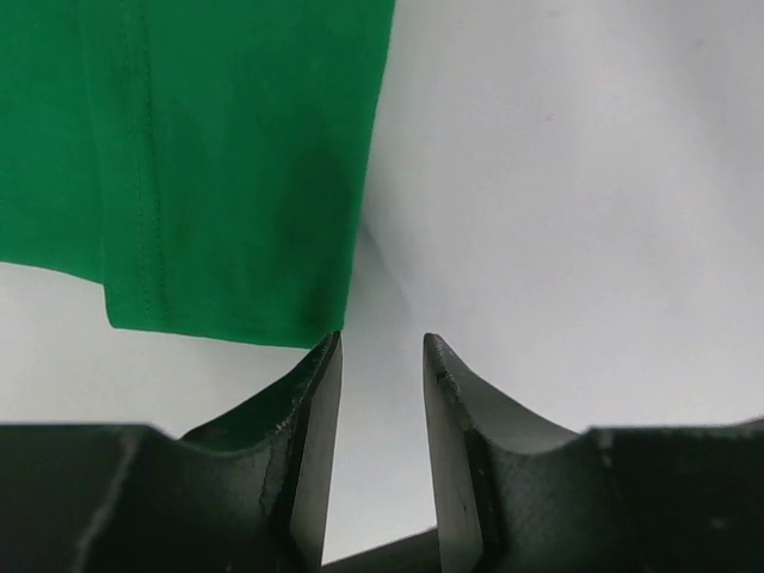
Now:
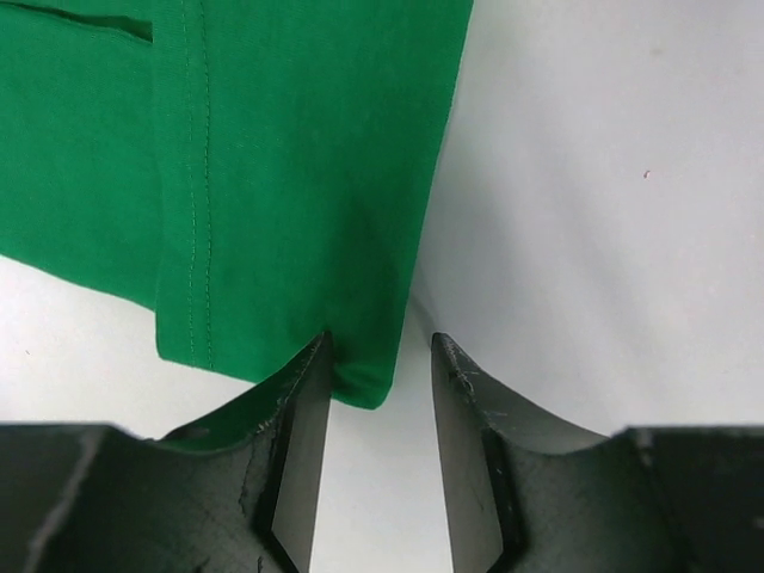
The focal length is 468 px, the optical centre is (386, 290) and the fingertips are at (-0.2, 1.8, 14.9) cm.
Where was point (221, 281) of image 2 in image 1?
[174, 240]
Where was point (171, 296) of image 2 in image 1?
[119, 260]
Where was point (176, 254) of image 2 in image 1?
[120, 217]
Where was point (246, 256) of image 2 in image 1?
[197, 212]
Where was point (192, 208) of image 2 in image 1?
[135, 168]
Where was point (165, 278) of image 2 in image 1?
[110, 242]
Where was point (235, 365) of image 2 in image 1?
[195, 324]
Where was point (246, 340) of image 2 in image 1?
[206, 297]
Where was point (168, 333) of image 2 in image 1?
[120, 298]
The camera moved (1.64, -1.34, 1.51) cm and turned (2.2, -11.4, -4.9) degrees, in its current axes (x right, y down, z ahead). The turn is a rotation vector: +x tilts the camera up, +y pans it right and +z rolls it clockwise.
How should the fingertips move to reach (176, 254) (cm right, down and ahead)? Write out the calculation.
Match in image 1: (120, 217)
Lens distortion: small
Without the rotation = (120, 217) rotated by (-2.2, 11.4, 4.9) degrees = (239, 224)
Parallax in x = 239 − 176 = 63 px
Pixels from centre = 239 − 386 = -147 px
Depth = (focal length × move right − pixels from centre × move ahead) / parallax = (468 × 1.64 − (-147) × 1.51) / 63 = (767.52 − (-221.97)) / 63 = 989.49 / 63 = 15.7 cm
Right of the camera = (x − centre x) × depth / focal length = (176 − 386) × 15.7 / 468 = -7.0 cm
Down from the camera = (y − centre y) × depth / focal length = (254 − 290) × 15.7 / 468 = -1.2 cm
Offset = (right, down, depth) − fingertips = (-7.0, -1.2, 15.7) − (-0.2, 1.8, 14.9) = (-6.8, -3.0, 0.8) cm
Between the fingers? no
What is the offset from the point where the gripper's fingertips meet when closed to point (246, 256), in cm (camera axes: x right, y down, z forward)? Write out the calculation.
Match in image 1: (197, 212)
Lens distortion: small
Without the rotation = (197, 212) rotated by (-2.2, 11.4, 4.9) degrees = (305, 223)
Parallax in x = 305 − 246 = 59 px
Pixels from centre = 305 − 386 = -81 px
Depth = (focal length × move right − pixels from centre × move ahead) / parallax = (468 × 1.64 − (-81) × 1.51) / 59 = (767.52 − (-122.31)) / 59 = 889.83 / 59 = 15.1 cm
Right of the camera = (x − centre x) × depth / focal length = (246 − 386) × 15.1 / 468 = -4.5 cm
Down from the camera = (y − centre y) × depth / focal length = (256 − 290) × 15.1 / 468 = -1.1 cm
Offset = (right, down, depth) − fingertips = (-4.5, -1.1, 15.1) − (-0.2, 1.8, 14.9) = (-4.3, -2.9, 0.2) cm
Between the fingers? no
